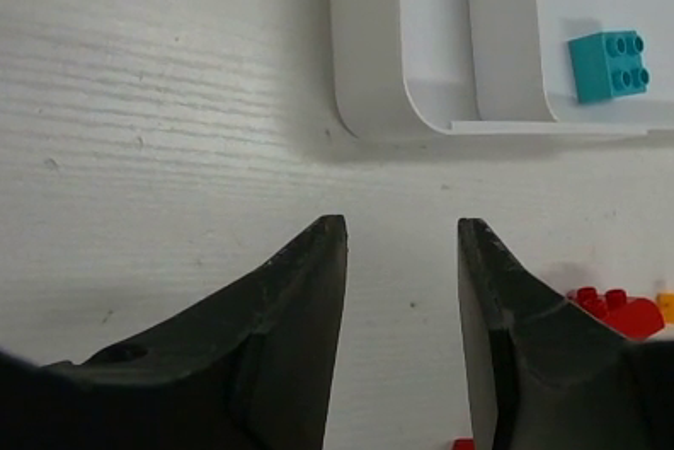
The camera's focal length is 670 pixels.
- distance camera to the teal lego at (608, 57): 31.4 centimetres
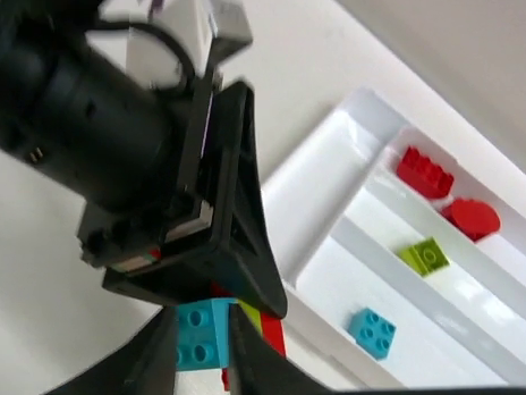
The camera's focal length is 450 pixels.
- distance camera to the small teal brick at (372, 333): 36.7 centimetres
